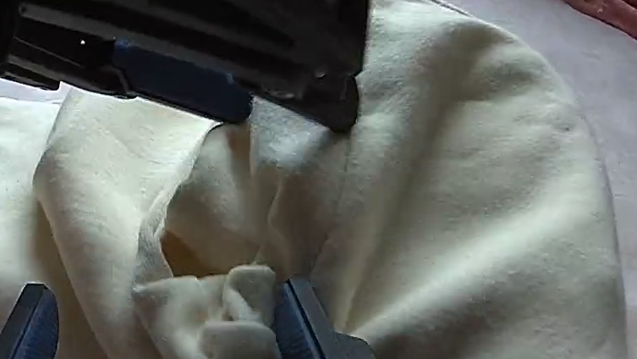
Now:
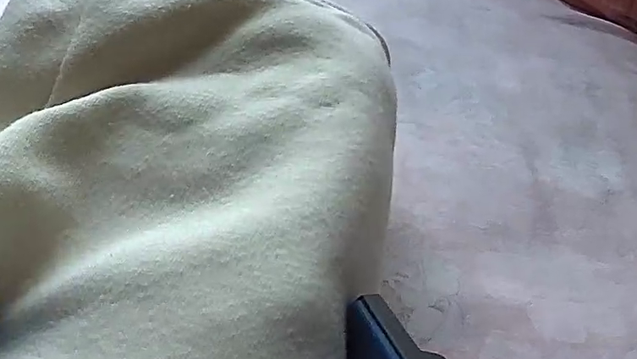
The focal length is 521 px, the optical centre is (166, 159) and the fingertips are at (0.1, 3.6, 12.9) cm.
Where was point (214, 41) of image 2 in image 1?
[466, 71]
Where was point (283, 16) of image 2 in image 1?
[510, 51]
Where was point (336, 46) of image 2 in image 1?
[551, 80]
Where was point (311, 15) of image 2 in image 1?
[527, 52]
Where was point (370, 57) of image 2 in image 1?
[571, 91]
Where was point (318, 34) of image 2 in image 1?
[536, 69]
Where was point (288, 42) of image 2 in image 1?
[520, 75]
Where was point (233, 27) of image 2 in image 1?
[477, 59]
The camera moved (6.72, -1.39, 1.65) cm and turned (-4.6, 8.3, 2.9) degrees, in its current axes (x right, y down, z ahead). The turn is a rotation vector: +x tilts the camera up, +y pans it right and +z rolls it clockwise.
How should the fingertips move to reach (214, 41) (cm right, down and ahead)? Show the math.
In image 1: (466, 71)
Lens distortion: too large to triangulate
Depth by eye ≈ 15.3 cm
Right of the camera = (x − centre x) × depth ÷ focal length = (214 − 166) × 15.3 ÷ 521 = 1.4 cm
Down from the camera = (y − centre y) × depth ÷ focal length = (41 − 159) × 15.3 ÷ 521 = -3.5 cm
Offset = (right, down, depth) − fingertips = (1.4, -3.5, 15.3) − (0.1, 3.6, 12.9) = (1.3, -7.1, 2.4) cm
Between the fingers? no
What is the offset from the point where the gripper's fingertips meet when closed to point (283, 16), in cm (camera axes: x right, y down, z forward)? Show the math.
In image 1: (510, 51)
Lens distortion: too large to triangulate
Depth by eye ≈ 15.5 cm
Right of the camera ≈ 3.7 cm
Down from the camera ≈ -4.5 cm
Offset = (right, down, depth) − fingertips = (3.7, -4.5, 15.5) − (0.1, 3.6, 12.9) = (3.6, -8.1, 2.6) cm
Between the fingers? no
